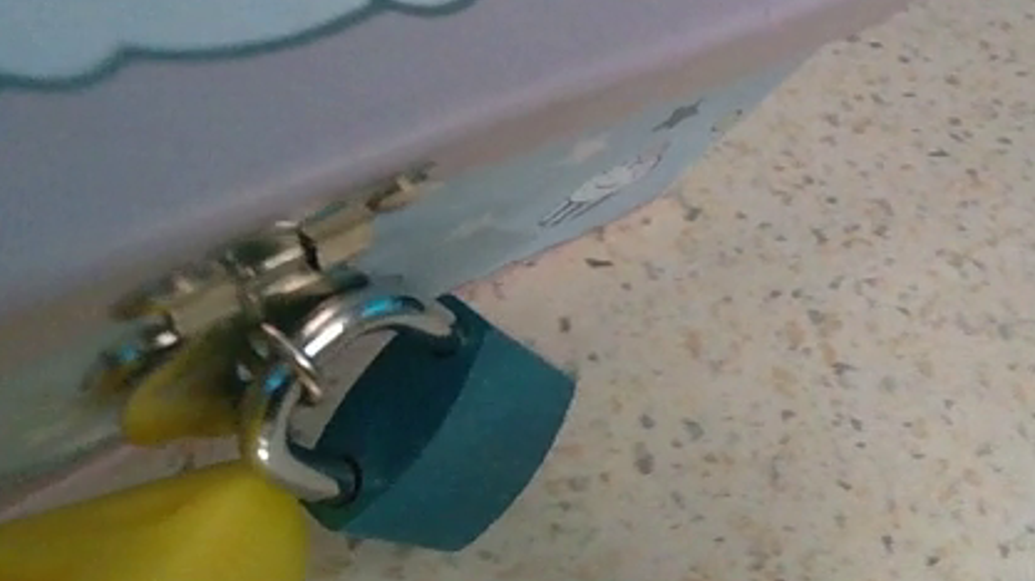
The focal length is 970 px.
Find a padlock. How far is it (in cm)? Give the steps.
Pixel: (440, 433)
Edges: (318, 520), (463, 306)
Size in the image = √((463 − 318)² + (520 − 306)²) = 258 px
True size ≈ 2.5 cm
Distance = focal length × true size ÷ size in the image = 970 × 2.5 ÷ 258 = 9.4 cm
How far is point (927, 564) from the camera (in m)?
0.154
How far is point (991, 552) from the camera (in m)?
0.161
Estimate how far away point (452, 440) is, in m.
0.091
